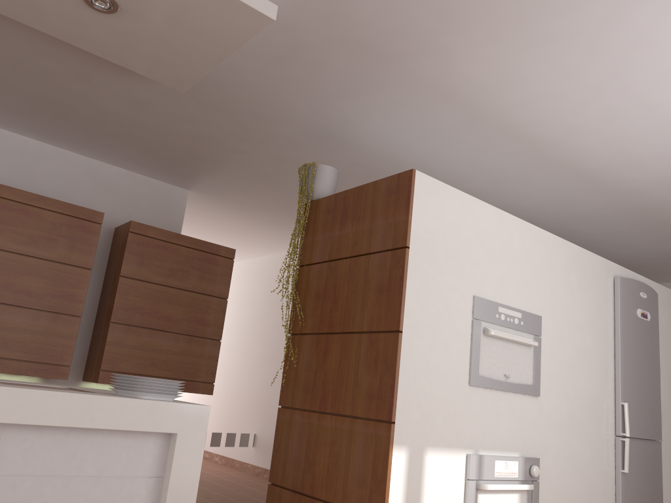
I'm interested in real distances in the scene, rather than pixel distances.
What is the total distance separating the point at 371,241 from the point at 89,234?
89.8 inches

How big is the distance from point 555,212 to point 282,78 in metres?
2.60

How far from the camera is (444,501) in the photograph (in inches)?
106

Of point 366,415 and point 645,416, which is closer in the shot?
point 366,415

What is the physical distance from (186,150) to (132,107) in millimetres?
635

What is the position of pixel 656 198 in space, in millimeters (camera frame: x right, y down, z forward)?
(2277, -374, 4125)

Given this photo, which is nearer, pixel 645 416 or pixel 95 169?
pixel 645 416

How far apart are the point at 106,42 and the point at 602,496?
376 centimetres

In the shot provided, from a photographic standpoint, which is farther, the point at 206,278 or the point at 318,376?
the point at 206,278

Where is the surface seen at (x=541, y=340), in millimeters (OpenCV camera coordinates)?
(1187, 515, 3347)

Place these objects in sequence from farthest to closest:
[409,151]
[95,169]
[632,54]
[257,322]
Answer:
[257,322] > [95,169] > [409,151] > [632,54]

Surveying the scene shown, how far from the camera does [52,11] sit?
8.29ft

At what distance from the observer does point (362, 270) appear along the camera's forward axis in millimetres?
2948

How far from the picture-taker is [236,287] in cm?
756

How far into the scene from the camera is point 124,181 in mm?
4734

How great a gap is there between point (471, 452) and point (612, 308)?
1728 millimetres

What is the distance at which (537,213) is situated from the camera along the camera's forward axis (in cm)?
467

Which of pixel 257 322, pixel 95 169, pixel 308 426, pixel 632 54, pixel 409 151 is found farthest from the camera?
pixel 257 322

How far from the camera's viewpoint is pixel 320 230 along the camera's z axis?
3.33 meters

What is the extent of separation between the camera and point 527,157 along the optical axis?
3.71 m

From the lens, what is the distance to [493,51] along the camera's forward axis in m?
2.68

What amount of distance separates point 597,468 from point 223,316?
289 centimetres

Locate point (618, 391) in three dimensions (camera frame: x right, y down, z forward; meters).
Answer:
(1.84, 0.91, 3.78)
